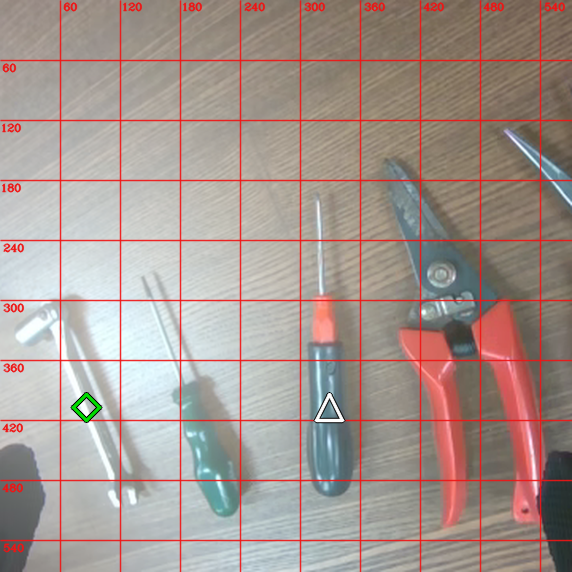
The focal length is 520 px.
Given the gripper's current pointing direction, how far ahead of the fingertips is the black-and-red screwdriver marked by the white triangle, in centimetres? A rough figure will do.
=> 13 cm
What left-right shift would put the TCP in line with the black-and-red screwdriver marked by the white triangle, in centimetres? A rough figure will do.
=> 2 cm to the right
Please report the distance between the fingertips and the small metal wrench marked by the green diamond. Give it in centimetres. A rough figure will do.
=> 24 cm
